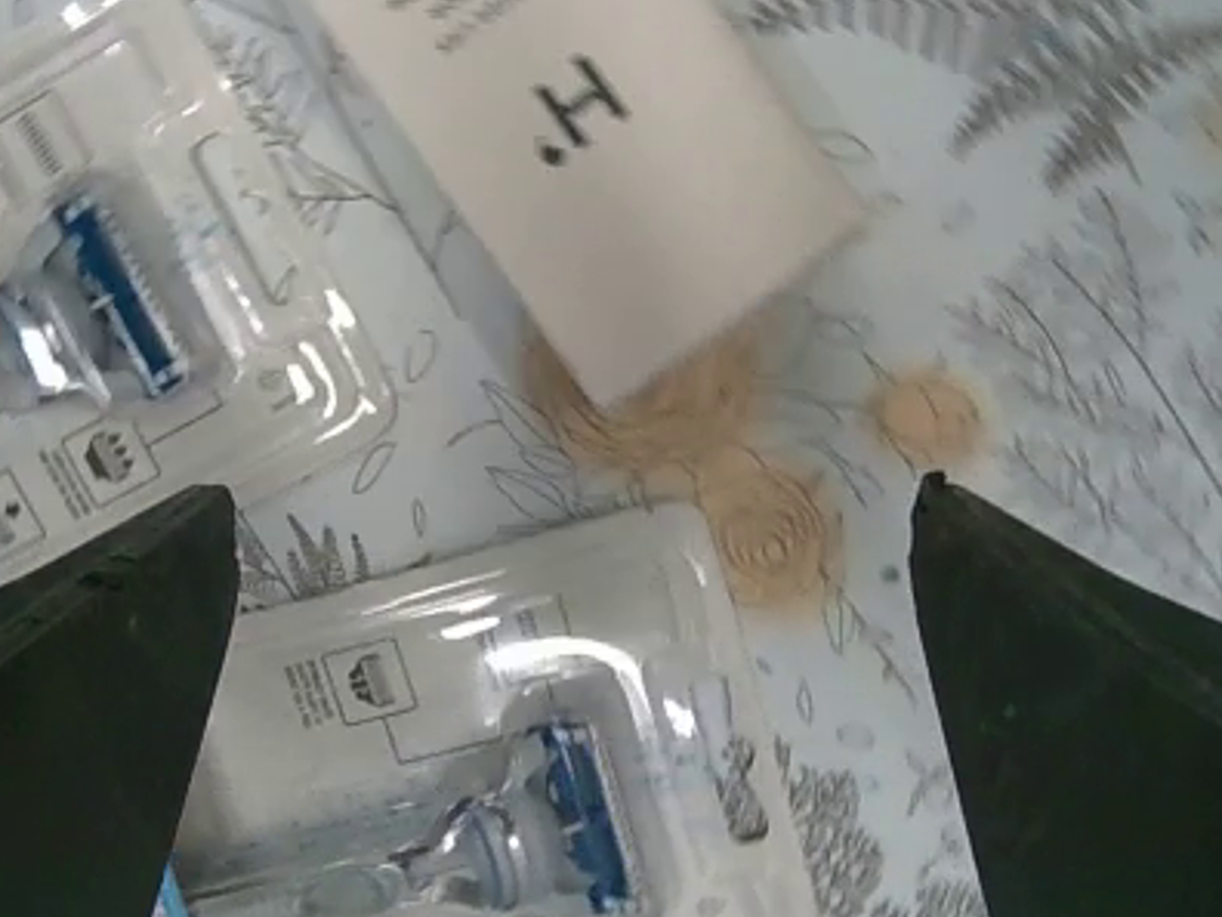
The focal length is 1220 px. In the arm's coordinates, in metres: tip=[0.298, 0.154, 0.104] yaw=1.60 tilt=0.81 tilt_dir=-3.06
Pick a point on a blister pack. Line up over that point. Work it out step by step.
Blister pack: at (504, 825)
Where the gripper would land: (607, 427)
Gap right in the picture ≈ -0.019 m
Gap up in the picture ≈ -0.076 m
Picture right, in the arm's axes = (cos(yaw), sin(yaw)) = (cos(1.60), sin(1.60)) = (-0.029, 1.000)
Picture up, in the arm's axes = (-sin(yaw), cos(yaw)) = (-1.000, -0.029)
Move = gap right · picture right + gap up · picture up = -0.019 · (-0.029, 1.000) + (-0.076) · (-1.000, -0.029) = (0.077, -0.017) m
Target = tip + move = (0.298, 0.154) + (0.077, -0.017) = (0.375, 0.137) m
Distance to move = √(0.077² + (-0.017)²) = 0.079 m
Already lined up (within 0.02 m)? 0.079 ≥ 0.02, so no
